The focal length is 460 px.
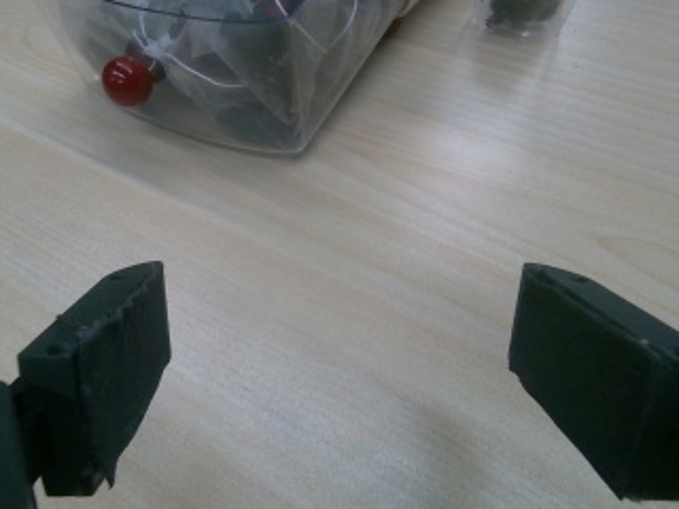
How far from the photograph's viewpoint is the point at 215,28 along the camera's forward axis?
0.453 ft

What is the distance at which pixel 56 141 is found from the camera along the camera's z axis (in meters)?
0.18

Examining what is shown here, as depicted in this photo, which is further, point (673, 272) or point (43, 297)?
point (673, 272)

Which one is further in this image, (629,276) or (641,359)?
(629,276)

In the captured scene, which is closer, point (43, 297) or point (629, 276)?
point (43, 297)

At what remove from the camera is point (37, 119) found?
0.19 m

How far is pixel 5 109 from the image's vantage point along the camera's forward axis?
19.5cm

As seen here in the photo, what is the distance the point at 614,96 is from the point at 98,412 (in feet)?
0.83

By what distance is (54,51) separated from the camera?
226mm

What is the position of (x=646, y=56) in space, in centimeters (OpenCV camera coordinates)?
(15.8, -10.3, 25.4)

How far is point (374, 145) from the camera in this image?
0.20 m

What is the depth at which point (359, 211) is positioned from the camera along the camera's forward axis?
17.1 cm

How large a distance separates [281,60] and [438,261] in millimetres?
84

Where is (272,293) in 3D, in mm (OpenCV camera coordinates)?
(-22, 13, 147)

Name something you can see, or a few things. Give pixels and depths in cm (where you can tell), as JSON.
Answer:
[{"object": "drawer", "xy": [251, 64], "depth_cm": 14.8}, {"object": "packet", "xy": [520, 9]}]

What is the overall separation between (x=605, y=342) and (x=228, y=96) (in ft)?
0.45

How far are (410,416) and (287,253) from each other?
0.07 meters

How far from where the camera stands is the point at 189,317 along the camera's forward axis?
139 mm
